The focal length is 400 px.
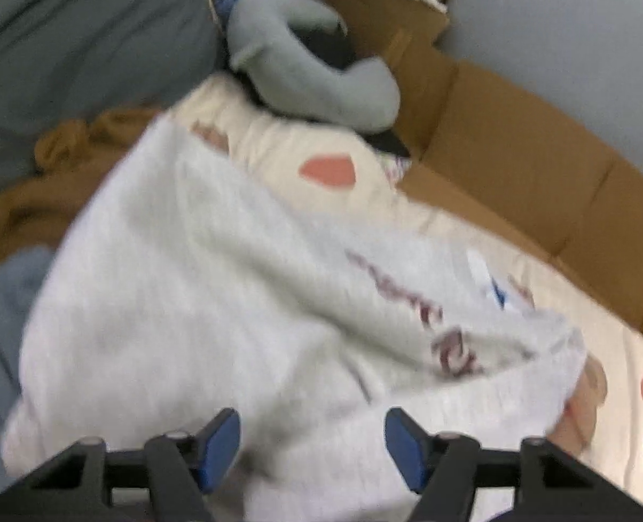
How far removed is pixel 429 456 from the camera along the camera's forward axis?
9.0cm

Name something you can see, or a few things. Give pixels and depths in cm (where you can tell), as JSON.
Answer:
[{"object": "sweatshirt", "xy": [187, 289]}, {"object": "brown garment", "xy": [48, 182], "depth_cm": 30.5}]

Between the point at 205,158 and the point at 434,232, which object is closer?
the point at 205,158

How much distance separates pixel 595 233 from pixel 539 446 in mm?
610

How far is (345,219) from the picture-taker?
17.32 inches

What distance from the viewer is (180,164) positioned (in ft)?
0.861

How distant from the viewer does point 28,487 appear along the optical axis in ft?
0.178

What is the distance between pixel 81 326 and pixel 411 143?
653 mm

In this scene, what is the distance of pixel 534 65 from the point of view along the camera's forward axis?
1.719 feet

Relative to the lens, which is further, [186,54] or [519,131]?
[519,131]

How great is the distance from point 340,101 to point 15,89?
39.2 cm

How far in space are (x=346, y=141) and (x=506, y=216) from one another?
32.6cm

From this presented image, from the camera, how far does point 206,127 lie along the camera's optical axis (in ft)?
1.505

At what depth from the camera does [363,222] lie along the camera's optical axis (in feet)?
1.473

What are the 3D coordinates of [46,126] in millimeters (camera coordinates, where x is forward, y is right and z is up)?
(329, -290, 157)

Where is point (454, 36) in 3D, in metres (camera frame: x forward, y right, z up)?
(0.576, 0.229, 0.399)

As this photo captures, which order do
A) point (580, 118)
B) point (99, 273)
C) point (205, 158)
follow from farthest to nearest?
point (580, 118), point (205, 158), point (99, 273)

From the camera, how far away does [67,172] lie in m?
0.320
